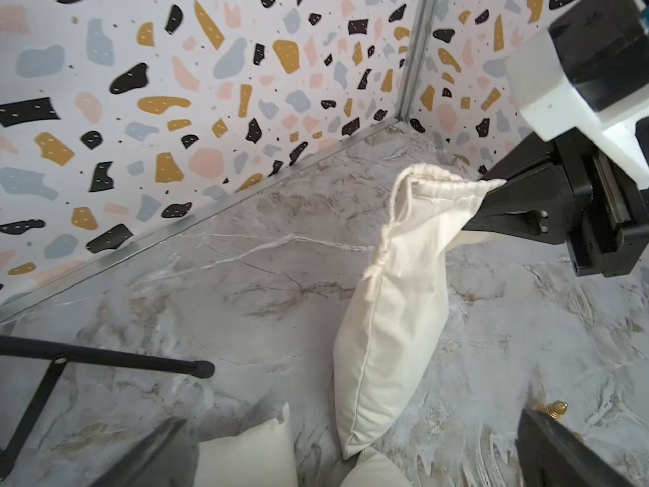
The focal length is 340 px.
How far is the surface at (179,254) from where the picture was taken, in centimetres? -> 52.5 centimetres
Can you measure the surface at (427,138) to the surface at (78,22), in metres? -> 0.617 metres
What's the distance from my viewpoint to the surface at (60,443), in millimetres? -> 376 millimetres
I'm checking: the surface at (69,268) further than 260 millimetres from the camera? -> Yes
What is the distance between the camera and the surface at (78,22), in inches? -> 14.4 inches
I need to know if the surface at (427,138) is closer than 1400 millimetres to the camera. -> Yes
